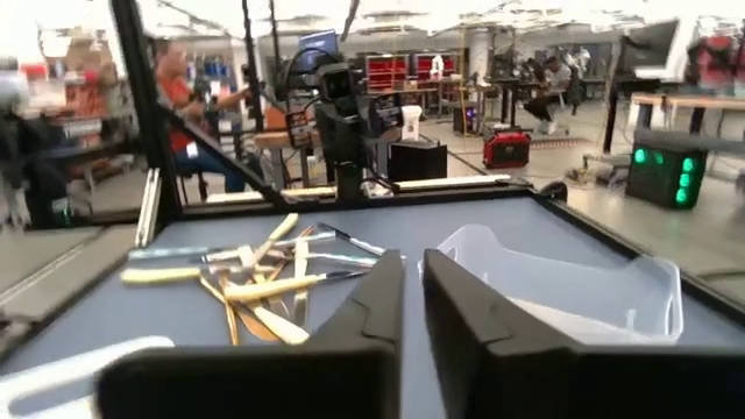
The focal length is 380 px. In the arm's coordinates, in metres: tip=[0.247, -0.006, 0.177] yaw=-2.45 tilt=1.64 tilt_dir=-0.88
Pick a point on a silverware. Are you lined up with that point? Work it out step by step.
Silverware: pixel (262, 274)
Spot straight below the gripper: below the picture
Gap right in the picture ~ -0.169 m
Gap up in the picture ~ 0.350 m
Picture right, in the arm's axes = (cos(yaw), sin(yaw)) = (cos(-2.45), sin(-2.45)) = (-0.770, -0.638)
Picture up, in the arm's axes = (-sin(yaw), cos(yaw)) = (0.638, -0.770)
Move = gap right * picture right + gap up * picture up = -0.169 * (-0.770, -0.638) + 0.350 * (0.638, -0.770) = (0.353, -0.162) m
Target = tip + move = (0.247, -0.006) + (0.353, -0.162) = (0.600, -0.168) m
Length of the move = sqrt(0.353**2 + (-0.162)**2) = 0.388 m
Lined up (within 0.02 m)? 0.388 >= 0.02, so no
